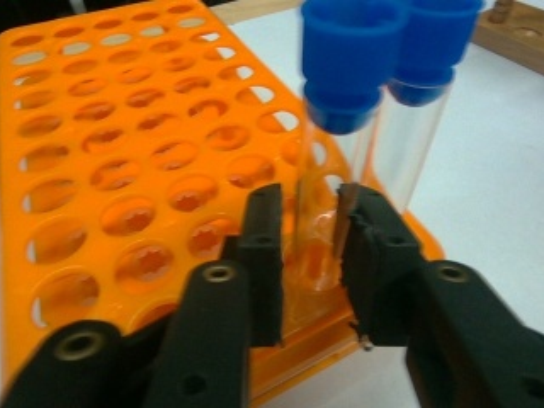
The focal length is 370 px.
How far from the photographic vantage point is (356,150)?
2.43 inches

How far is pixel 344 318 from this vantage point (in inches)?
3.47

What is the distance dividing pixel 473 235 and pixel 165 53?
0.598 feet

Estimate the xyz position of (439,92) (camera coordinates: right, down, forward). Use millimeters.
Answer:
(32, -21, 70)

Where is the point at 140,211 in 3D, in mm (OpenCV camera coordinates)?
(-45, 3, 128)

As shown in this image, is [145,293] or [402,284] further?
[145,293]

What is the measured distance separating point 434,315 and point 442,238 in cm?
12.5

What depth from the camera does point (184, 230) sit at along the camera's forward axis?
0.12 m

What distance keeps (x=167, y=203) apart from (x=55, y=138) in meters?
0.06

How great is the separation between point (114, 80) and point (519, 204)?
8.35 inches

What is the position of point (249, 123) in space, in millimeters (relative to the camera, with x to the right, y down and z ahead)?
(-10, -34, 156)

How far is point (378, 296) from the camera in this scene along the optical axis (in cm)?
7.2

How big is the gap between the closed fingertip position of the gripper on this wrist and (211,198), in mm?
39

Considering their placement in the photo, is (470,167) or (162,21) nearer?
(470,167)

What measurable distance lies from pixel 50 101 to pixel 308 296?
0.511ft

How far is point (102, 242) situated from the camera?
0.384ft

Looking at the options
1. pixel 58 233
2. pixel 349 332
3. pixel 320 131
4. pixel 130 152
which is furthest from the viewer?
pixel 130 152

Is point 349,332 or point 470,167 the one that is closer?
point 349,332

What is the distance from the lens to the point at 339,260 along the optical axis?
0.09 m

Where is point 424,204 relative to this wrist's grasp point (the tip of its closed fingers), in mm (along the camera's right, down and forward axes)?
(66, -7, 73)

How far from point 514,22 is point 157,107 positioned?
0.29 meters

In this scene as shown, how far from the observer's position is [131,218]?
12.7 cm

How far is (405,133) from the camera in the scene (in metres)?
0.07

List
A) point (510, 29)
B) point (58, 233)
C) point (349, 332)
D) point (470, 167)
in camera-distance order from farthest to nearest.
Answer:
1. point (510, 29)
2. point (470, 167)
3. point (58, 233)
4. point (349, 332)

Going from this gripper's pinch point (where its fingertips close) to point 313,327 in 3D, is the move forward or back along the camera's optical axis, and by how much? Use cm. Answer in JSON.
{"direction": "back", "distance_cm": 2.7}

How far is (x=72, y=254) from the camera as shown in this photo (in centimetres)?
11.6

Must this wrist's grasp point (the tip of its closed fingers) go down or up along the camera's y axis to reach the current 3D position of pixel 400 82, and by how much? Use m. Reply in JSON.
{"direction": "up", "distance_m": 0.031}
